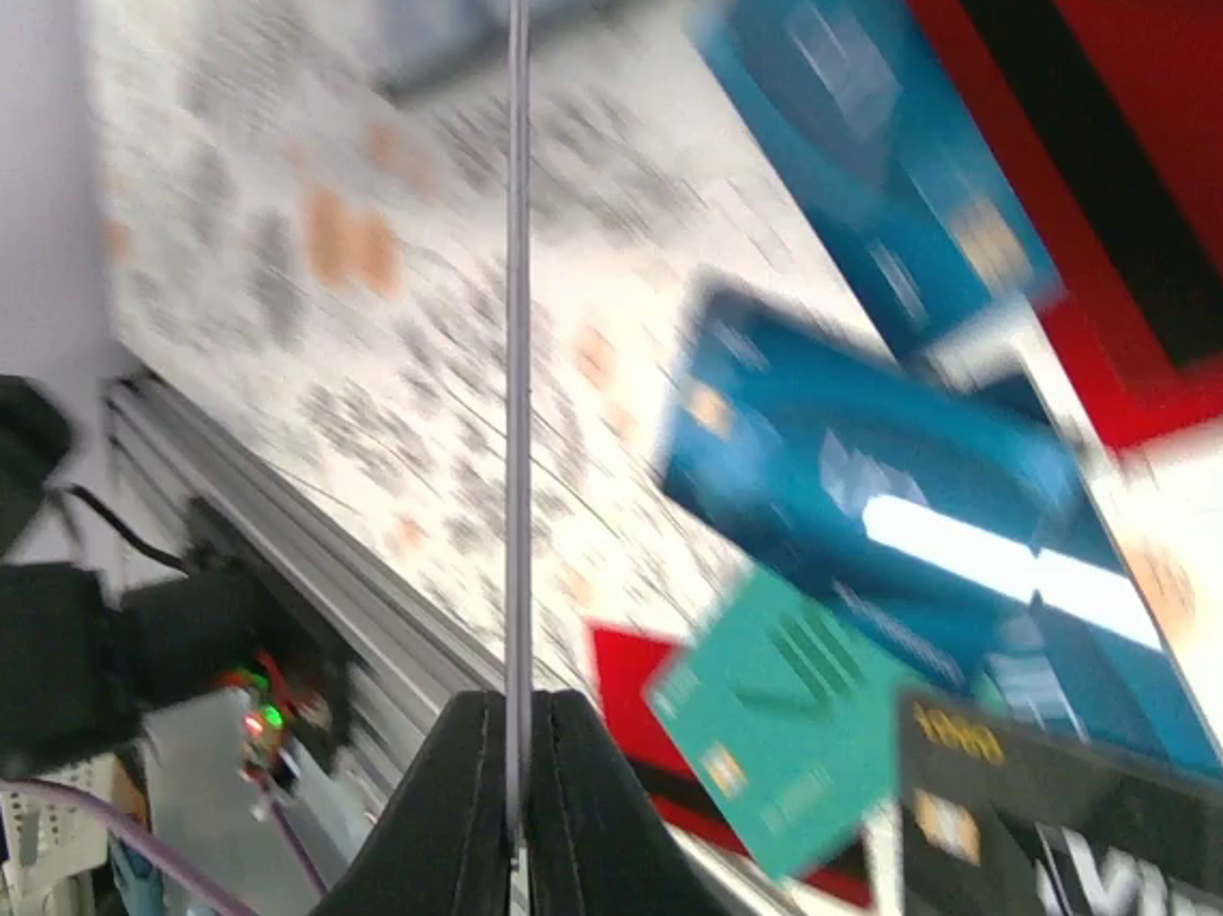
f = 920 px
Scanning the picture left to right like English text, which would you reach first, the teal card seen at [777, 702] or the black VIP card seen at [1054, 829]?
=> the teal card
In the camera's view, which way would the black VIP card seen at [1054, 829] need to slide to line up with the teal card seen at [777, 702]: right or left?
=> left
